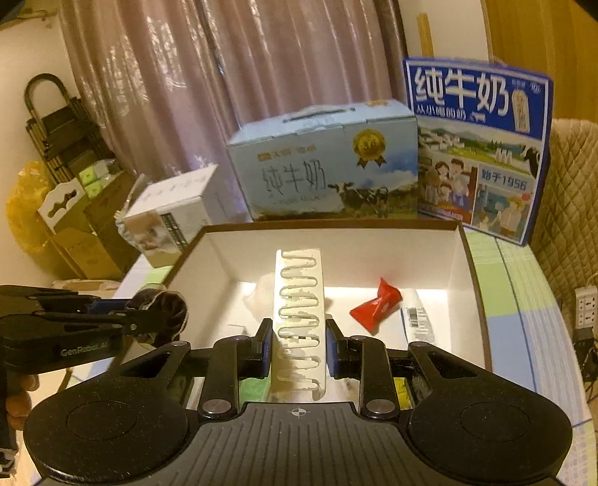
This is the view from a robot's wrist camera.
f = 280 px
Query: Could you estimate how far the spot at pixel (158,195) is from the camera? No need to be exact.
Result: 49 cm
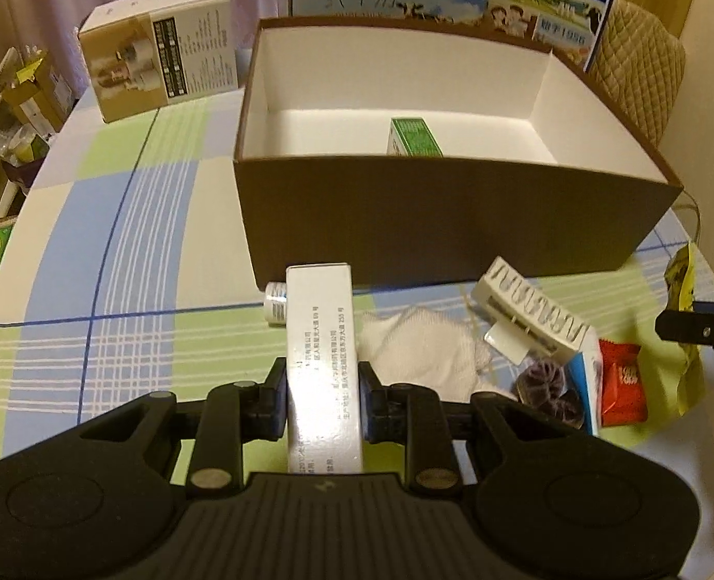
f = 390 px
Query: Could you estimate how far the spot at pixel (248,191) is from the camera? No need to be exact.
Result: 19 cm
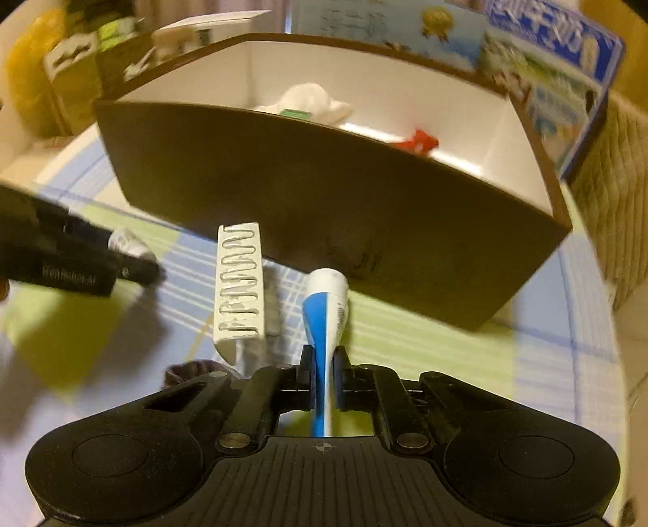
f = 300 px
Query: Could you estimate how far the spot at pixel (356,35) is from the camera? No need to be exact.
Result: 33 cm
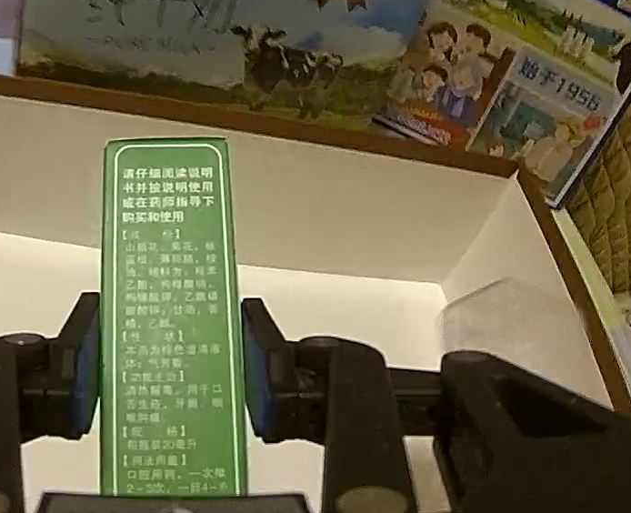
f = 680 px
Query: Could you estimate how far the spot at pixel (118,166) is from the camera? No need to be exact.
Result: 15 cm
